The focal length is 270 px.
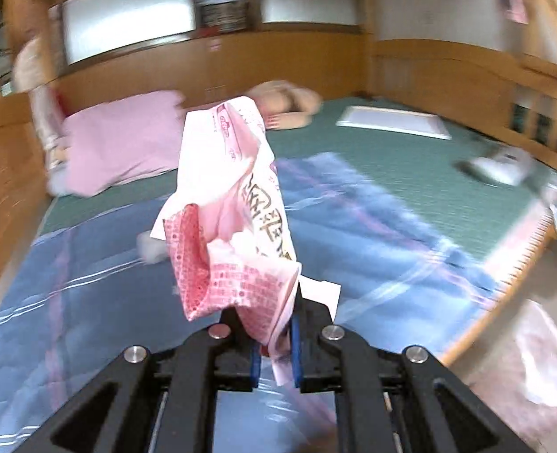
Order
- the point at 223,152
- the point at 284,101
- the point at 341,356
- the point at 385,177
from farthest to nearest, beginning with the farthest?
the point at 284,101 > the point at 385,177 > the point at 223,152 > the point at 341,356

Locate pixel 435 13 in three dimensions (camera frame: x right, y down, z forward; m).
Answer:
(0.899, -1.179, 0.982)

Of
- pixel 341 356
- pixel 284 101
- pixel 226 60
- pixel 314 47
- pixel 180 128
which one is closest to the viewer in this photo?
pixel 341 356

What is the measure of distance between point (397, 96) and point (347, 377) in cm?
184.0

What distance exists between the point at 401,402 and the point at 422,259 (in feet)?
1.52

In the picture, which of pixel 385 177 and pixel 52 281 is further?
pixel 385 177

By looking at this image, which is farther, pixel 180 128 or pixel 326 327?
pixel 180 128

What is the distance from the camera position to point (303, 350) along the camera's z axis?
0.07 m

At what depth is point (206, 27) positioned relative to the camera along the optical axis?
48.21 inches

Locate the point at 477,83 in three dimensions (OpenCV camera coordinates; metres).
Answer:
(0.984, -0.679, 0.930)

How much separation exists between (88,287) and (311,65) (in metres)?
1.63

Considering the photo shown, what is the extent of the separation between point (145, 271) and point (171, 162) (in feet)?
1.63

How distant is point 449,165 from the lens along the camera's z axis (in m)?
0.77

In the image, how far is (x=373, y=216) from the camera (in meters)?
0.58

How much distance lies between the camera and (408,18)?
1.16m

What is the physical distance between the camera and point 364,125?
43.89 inches

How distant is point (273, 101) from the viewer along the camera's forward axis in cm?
114.9

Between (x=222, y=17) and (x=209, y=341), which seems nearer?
(x=209, y=341)

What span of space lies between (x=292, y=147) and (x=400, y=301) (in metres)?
0.70

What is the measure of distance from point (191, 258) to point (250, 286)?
23 mm

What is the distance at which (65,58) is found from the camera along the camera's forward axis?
35.57 inches

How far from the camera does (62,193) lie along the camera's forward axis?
2.606ft

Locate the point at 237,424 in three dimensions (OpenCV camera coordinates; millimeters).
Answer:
(-49, 241, 264)
